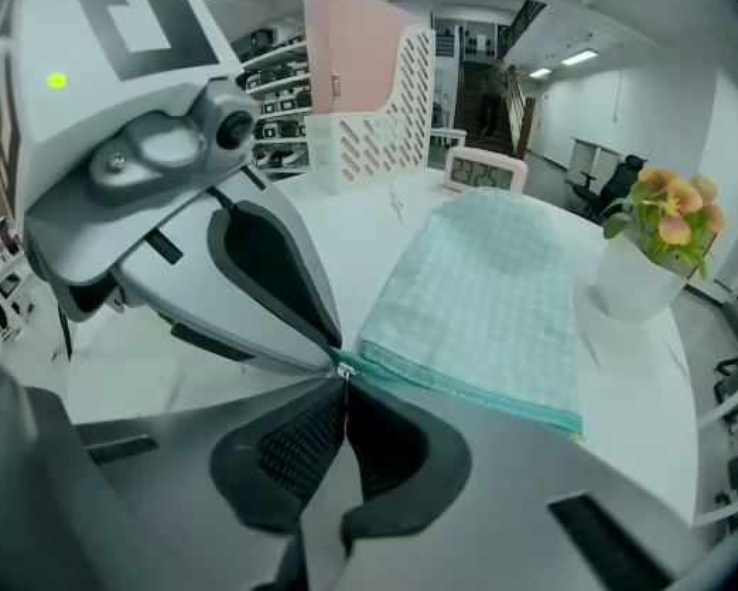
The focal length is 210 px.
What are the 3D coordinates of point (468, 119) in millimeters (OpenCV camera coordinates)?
(2030, -3338, 3171)

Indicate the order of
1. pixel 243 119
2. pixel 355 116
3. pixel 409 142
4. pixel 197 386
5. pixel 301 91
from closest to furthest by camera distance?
pixel 243 119
pixel 197 386
pixel 355 116
pixel 409 142
pixel 301 91

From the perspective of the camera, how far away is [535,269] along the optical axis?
0.15m

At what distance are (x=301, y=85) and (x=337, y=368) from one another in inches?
136.45

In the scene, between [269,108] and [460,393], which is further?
[269,108]

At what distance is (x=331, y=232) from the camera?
0.787ft

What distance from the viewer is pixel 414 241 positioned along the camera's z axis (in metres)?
0.17

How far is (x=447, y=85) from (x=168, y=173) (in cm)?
500.1

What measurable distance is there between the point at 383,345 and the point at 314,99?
1.191 ft

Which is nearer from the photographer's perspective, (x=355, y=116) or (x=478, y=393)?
(x=478, y=393)

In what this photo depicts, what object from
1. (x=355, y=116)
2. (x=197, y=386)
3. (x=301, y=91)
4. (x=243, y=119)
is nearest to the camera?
(x=243, y=119)

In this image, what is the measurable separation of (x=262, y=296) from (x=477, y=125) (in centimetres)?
499.3

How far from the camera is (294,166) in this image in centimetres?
271.3

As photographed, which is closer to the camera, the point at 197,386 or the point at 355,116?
the point at 197,386

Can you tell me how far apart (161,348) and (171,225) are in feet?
0.39

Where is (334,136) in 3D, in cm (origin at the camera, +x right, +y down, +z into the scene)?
(-4.7, -23.0, 25.7)

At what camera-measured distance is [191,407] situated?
99 millimetres

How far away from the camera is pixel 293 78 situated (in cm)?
179.5

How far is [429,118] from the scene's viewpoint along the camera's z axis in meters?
0.35

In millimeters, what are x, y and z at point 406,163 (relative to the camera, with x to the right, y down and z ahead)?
(81, -268, 386)

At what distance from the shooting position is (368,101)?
25.4 centimetres

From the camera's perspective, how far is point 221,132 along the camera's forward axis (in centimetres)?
6.7

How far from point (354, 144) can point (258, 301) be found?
30.8 cm
